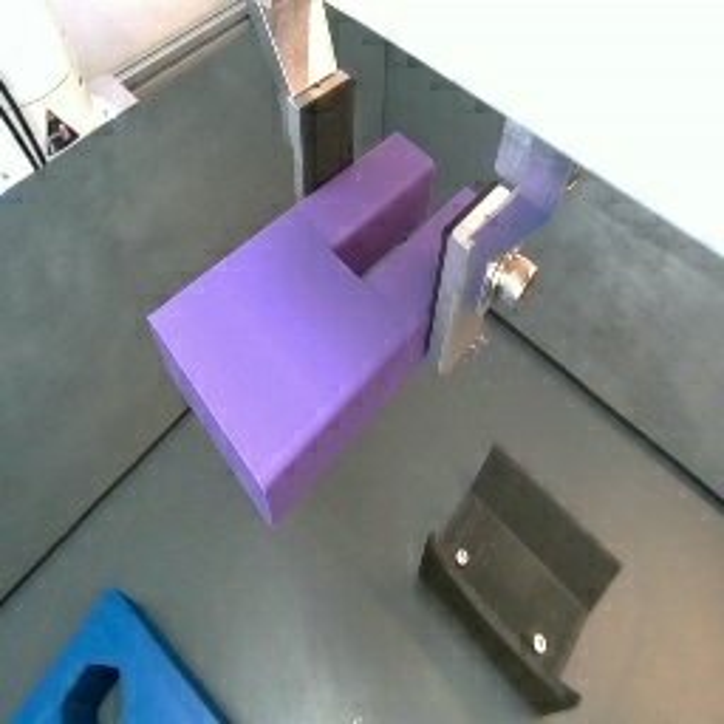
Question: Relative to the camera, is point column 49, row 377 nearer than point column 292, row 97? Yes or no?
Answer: no

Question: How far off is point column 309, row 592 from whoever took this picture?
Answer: ~38 cm

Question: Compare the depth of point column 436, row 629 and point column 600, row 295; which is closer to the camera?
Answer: point column 436, row 629

